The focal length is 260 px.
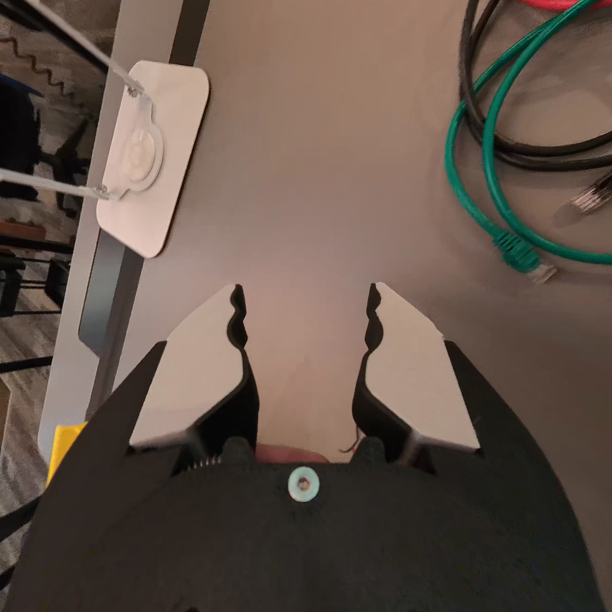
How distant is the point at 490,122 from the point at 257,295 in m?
0.222

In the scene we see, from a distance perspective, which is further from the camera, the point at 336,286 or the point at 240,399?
the point at 336,286

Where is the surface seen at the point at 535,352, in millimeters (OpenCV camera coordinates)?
(151, 31, 169)

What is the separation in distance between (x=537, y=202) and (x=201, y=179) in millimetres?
312

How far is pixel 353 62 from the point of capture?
21.8 centimetres

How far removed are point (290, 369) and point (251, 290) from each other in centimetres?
9.1

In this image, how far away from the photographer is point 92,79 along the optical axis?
1.688 metres

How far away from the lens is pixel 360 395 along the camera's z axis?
0.072 metres

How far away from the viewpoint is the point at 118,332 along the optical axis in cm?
37.5

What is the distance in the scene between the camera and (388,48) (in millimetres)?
205

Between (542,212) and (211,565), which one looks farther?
(542,212)

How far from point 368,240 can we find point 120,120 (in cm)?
39.6

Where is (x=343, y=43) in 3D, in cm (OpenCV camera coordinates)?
(3.2, -22.6, 22.2)

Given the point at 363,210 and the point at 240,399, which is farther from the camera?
the point at 363,210

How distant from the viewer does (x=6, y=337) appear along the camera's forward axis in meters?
2.371

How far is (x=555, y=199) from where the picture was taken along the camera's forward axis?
6.43 inches

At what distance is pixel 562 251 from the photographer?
0.500 ft
